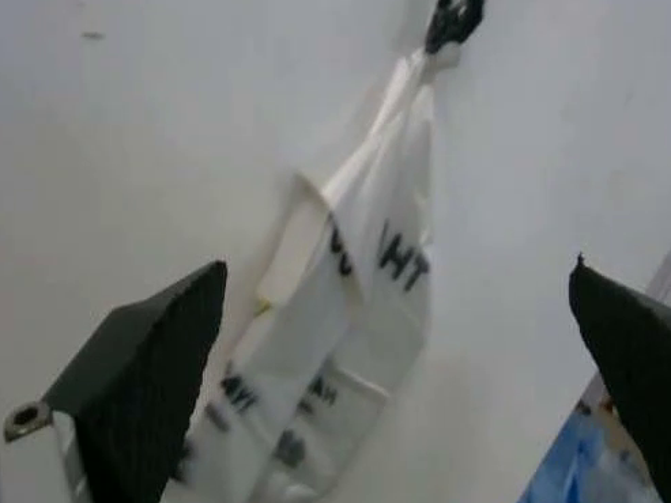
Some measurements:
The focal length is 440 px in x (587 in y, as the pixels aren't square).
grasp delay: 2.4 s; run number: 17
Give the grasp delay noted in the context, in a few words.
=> 2.4 s
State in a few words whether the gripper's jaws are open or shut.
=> Open, with a gap between them
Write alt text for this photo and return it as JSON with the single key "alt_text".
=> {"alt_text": "A blurry view between two dark gripper fingers of a crumpled white plastic bag with black lettering on a pale surface."}
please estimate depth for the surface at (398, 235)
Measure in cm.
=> 44.2 centimeters
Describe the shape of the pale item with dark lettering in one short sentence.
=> It is long and creased, narrowing to a gathered point at the top.
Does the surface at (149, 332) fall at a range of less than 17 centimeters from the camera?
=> yes
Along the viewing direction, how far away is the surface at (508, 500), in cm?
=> 71.6 centimeters
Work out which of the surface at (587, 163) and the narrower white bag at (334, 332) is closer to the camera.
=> the narrower white bag at (334, 332)
